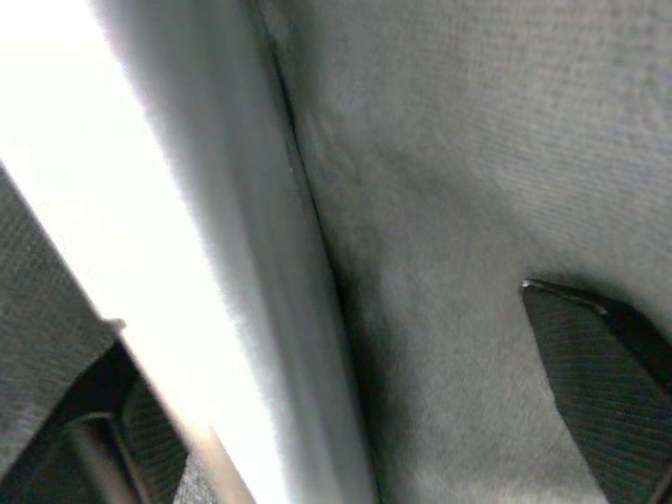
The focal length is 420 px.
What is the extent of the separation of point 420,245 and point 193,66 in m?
0.066

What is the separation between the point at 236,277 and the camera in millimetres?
63

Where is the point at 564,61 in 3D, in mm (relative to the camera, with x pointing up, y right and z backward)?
(28, 34, -61)

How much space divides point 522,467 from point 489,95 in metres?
0.096

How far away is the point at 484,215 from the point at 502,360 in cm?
4.3

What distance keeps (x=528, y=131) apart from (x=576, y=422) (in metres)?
0.055

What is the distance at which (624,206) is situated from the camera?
69 mm

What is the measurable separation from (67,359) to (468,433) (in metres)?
0.100

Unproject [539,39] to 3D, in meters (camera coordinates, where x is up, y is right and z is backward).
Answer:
(0.032, 0.031, -0.062)

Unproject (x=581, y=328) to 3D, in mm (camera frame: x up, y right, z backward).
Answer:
(-14, 44, -73)

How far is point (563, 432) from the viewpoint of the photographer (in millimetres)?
100

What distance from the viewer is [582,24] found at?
0.058 m

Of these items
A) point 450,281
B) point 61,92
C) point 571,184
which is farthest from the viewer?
point 450,281

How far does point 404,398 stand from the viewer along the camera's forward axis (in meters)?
0.119

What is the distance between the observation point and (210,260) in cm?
6.1

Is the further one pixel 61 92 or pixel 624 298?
pixel 624 298

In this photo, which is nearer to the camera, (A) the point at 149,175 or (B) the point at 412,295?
(A) the point at 149,175

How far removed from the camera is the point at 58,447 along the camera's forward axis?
0.055 metres

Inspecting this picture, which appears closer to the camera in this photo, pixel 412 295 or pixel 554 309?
pixel 554 309

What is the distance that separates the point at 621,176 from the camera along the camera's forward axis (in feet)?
0.215

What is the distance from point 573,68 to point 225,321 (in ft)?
0.210

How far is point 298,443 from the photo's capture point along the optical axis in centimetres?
7.2

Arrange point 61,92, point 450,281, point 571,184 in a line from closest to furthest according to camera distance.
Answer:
point 61,92 < point 571,184 < point 450,281
